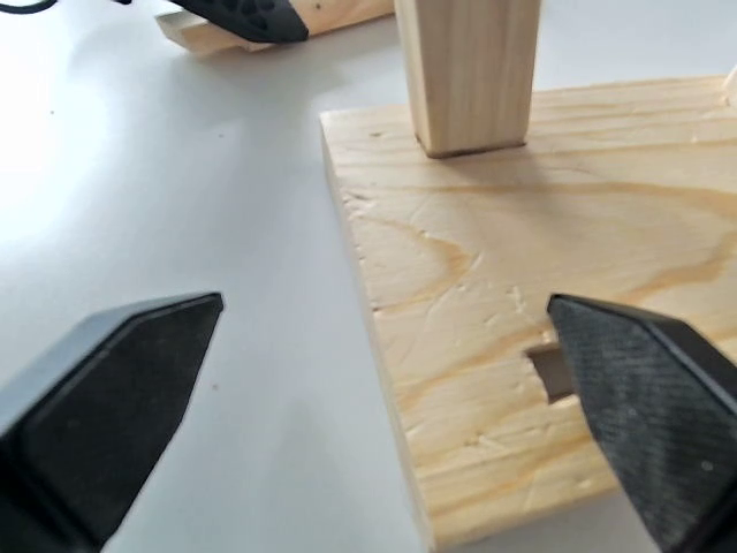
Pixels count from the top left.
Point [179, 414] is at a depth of 0.08 m.
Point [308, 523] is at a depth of 0.10 m.
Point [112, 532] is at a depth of 0.06 m.
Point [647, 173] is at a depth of 0.13 m.
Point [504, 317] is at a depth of 0.10 m.
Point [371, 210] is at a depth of 0.12 m.
